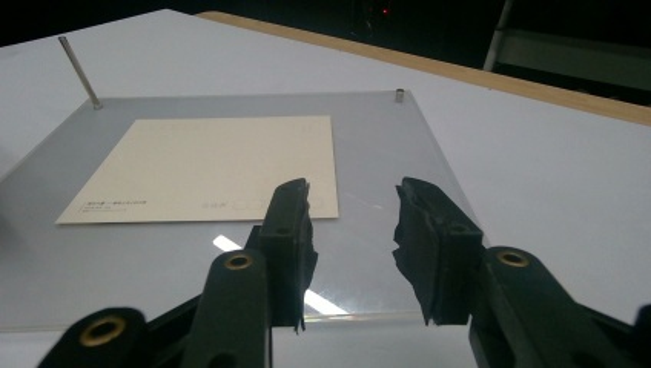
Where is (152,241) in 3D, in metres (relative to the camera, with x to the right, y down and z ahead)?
(-0.106, 0.036, 0.205)

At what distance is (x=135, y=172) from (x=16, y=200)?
0.08m

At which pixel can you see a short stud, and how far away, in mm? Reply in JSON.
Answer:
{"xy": [399, 95], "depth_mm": 350}

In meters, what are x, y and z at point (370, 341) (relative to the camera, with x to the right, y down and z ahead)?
(0.022, 0.076, 0.161)

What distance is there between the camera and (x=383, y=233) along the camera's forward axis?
0.21 m

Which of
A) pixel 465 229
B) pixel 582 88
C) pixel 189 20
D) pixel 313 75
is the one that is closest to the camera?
pixel 465 229

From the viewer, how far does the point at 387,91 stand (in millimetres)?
365

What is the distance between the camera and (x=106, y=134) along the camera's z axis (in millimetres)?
296

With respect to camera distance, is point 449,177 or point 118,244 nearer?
point 118,244

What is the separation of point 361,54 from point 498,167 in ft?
1.02

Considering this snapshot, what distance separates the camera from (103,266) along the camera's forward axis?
191mm

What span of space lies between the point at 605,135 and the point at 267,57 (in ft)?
1.24

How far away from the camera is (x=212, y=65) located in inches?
16.53

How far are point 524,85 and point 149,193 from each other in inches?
17.40

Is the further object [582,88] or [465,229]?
[582,88]

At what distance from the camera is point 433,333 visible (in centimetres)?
16.4

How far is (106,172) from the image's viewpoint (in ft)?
0.83

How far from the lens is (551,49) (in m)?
1.43
